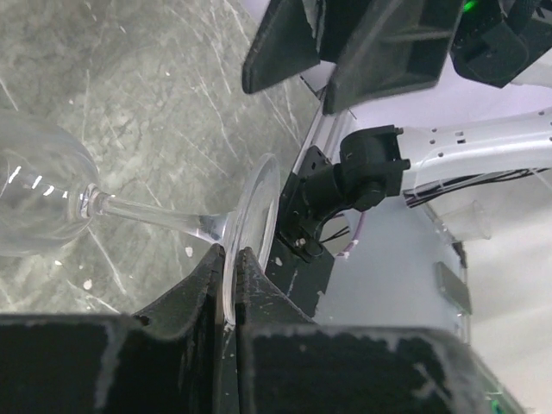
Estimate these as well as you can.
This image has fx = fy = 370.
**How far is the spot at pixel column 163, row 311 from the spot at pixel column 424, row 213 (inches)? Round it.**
The distance is about 34 in.

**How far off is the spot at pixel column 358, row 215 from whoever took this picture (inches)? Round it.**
The spot at pixel column 358, row 215 sits about 25 in away.

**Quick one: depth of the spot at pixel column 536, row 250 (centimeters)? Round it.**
That's 97 cm.

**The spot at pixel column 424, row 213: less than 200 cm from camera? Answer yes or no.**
yes

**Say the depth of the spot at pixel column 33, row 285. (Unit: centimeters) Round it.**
Roughly 26 cm.

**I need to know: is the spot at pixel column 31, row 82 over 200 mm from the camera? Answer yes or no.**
yes

